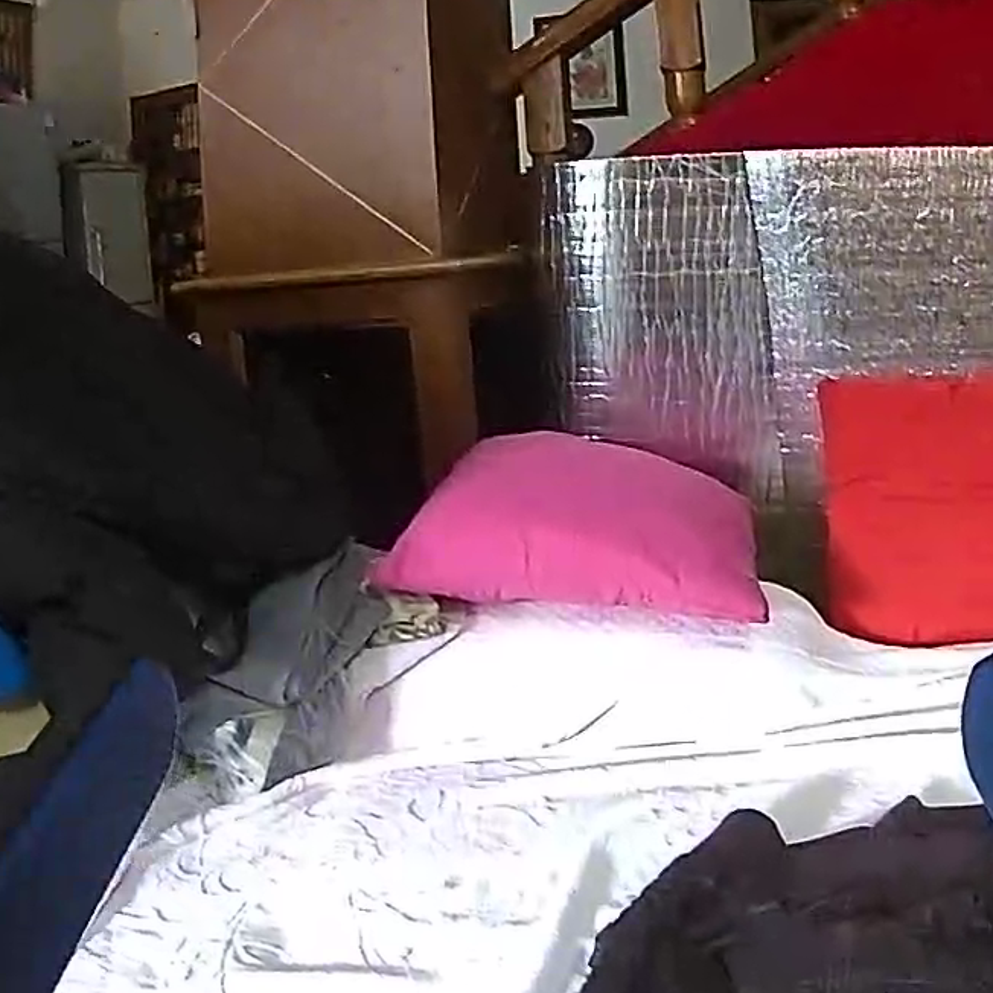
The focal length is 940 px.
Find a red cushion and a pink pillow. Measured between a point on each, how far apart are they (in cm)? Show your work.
Red cushion: at (967, 492), depth ~ 116.3 cm
Pink pillow: at (562, 520), depth ~ 98.6 cm
Difference across the image ~ 54.3 cm
Depth difference = 116.3 - 98.6 = 17.7 cm
Distance = sqrt(difference across the image**2 + depth difference**2) = sqrt(54.3**2 + 17.7**2) = 57.1 cm
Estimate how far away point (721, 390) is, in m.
1.391
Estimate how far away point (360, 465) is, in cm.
133.1
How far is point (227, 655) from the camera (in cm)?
86.6
